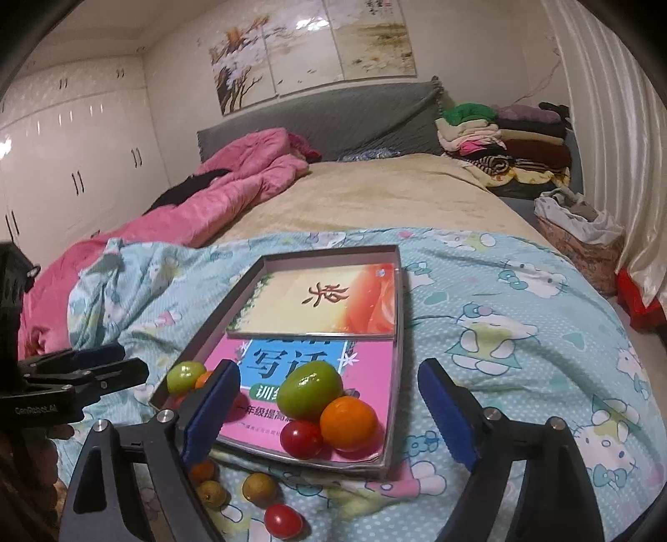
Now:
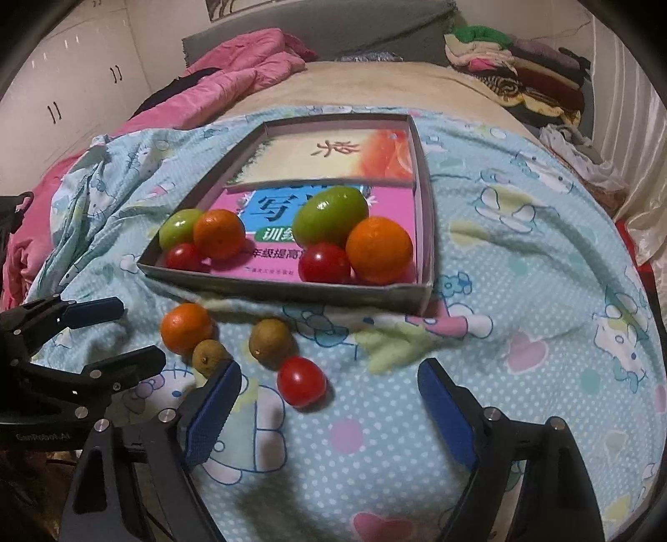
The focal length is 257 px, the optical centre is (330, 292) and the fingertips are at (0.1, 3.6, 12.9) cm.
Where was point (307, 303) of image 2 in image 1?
[288, 465]
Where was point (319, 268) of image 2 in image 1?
[296, 442]
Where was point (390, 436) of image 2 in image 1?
out of view
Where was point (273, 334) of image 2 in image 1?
[260, 488]
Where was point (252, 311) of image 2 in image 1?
[244, 466]
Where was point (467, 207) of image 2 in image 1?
[444, 357]
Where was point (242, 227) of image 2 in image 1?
[239, 379]
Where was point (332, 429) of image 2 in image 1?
out of view
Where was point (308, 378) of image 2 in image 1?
[287, 522]
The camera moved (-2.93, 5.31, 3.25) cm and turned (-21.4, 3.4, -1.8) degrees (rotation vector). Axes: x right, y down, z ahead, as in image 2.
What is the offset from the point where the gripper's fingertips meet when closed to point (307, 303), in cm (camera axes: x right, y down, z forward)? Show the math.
Match in image 1: (288, 465)
Lens distortion: too large to triangulate
Depth by eye ≈ 14.8 cm
Right of the camera = (x − centre x) × depth / focal length = (307 − 330) × 14.8 / 257 = -1.3 cm
Down from the camera = (y − centre y) × depth / focal length = (303 − 292) × 14.8 / 257 = 0.6 cm
Offset = (right, down, depth) − fingertips = (-1.3, 0.6, 14.8) − (0.1, 3.6, 12.9) = (-1.4, -3.0, 1.9) cm
Between the fingers? no
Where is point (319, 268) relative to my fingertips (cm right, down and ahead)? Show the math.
Match in image 1: (296, 442)
Lens distortion: too large to triangulate
Depth by eye ≈ 14.4 cm
Right of the camera = (x − centre x) × depth / focal length = (319 − 330) × 14.4 / 257 = -0.6 cm
Down from the camera = (y − centre y) × depth / focal length = (268 − 292) × 14.4 / 257 = -1.3 cm
Offset = (right, down, depth) − fingertips = (-0.6, -1.3, 14.4) − (0.1, 3.6, 12.9) = (-0.7, -4.9, 1.5) cm
Between the fingers? no
